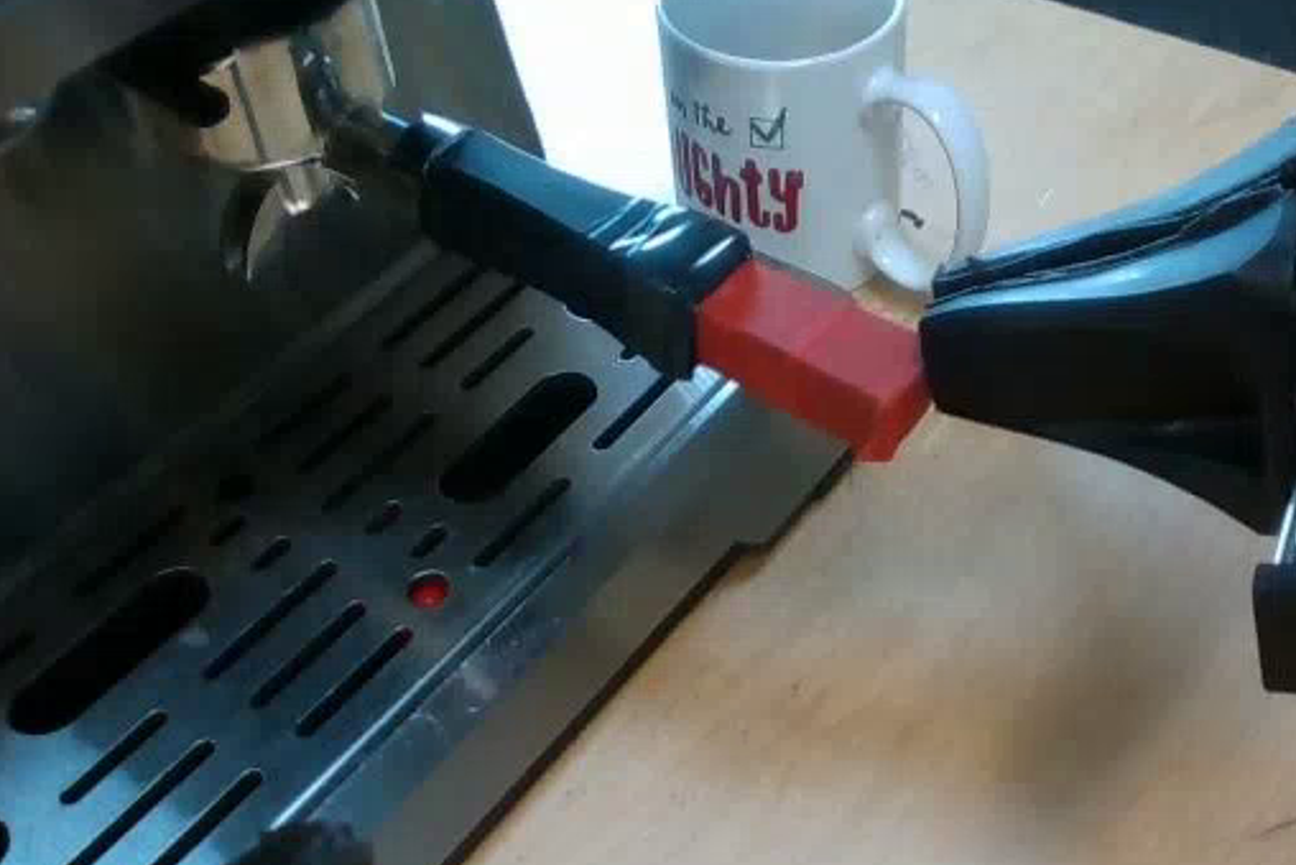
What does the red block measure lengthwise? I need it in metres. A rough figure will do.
0.05 meters
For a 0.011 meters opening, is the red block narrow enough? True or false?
False
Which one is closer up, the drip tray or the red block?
The red block
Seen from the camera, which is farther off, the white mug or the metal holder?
The white mug
